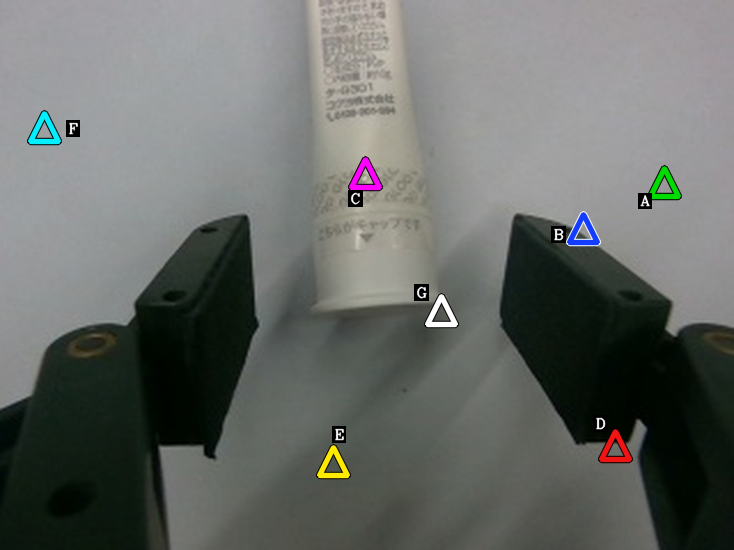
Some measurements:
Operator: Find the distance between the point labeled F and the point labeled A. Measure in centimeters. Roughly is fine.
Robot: Best guess: 15 centimeters.
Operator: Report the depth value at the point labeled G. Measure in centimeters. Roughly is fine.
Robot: Looks like 11 centimeters.
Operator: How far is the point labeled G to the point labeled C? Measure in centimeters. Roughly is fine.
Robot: About 4 centimeters, straight-line.
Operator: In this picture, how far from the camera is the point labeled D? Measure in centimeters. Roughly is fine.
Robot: About 11 centimeters from the camera.
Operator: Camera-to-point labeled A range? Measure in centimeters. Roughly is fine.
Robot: It's roughly 11 centimeters from the lens.
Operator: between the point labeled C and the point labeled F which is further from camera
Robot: That's the point labeled F.
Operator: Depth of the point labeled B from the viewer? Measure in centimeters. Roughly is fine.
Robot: I'd estimate 11 centimeters.
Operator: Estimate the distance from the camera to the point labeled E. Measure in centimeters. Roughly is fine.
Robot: Roughly 11 centimeters.
